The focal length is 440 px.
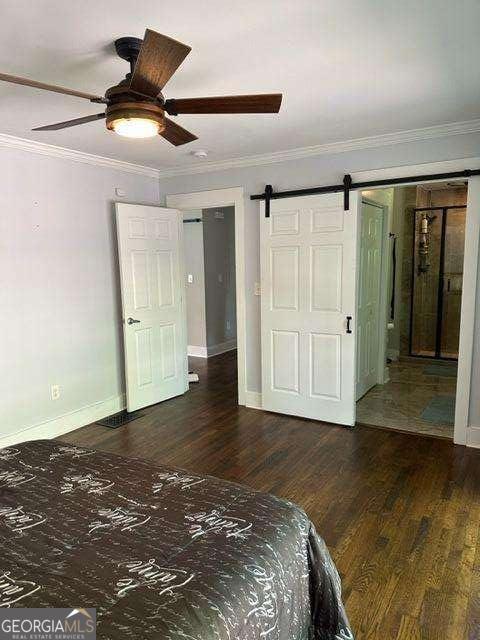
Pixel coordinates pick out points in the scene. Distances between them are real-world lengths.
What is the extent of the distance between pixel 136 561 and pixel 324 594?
0.70m

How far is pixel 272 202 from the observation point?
4102mm

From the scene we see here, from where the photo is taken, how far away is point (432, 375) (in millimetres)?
5711

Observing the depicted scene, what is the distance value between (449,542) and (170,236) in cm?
366

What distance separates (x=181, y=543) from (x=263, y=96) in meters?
1.67

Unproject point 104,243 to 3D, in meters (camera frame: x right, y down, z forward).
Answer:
(-1.31, -0.74, 4.28)

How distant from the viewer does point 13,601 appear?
109cm

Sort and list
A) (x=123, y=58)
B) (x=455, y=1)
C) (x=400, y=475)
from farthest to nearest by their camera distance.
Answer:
(x=400, y=475), (x=123, y=58), (x=455, y=1)

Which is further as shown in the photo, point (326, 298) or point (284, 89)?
point (326, 298)

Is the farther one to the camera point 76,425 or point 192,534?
point 76,425

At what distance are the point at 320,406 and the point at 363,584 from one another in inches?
83.1

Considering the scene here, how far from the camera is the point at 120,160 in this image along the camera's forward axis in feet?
14.0

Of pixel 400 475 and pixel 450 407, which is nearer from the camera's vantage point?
pixel 400 475

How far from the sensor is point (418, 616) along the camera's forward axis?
6.10 feet

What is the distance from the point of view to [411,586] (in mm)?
2029

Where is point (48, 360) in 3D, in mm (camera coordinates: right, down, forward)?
(-1641, 347, 3799)

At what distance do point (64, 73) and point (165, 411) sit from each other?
3097 mm

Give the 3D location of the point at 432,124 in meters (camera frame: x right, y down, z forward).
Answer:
(1.43, -1.45, 3.28)

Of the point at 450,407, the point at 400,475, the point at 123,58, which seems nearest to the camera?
the point at 123,58

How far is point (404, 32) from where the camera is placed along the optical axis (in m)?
1.93

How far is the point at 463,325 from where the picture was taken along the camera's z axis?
3.47 m

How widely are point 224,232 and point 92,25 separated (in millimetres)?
5246

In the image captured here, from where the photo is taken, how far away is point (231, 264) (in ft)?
23.7
